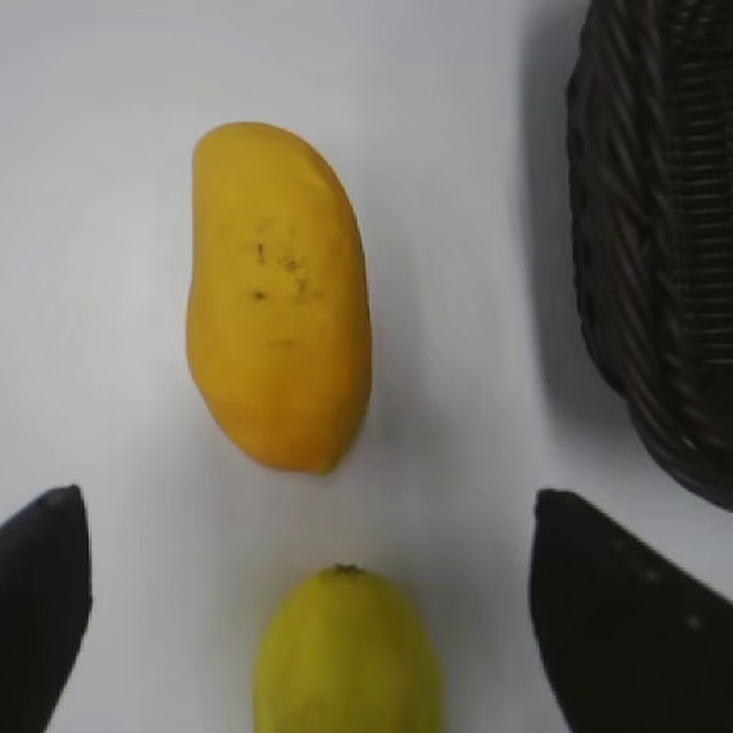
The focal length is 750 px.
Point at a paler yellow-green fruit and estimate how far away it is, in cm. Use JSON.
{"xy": [348, 655], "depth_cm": 21.1}
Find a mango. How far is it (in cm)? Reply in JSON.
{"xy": [278, 293], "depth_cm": 22.4}
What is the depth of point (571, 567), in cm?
10.3
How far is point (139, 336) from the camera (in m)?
0.28
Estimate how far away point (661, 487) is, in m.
0.27
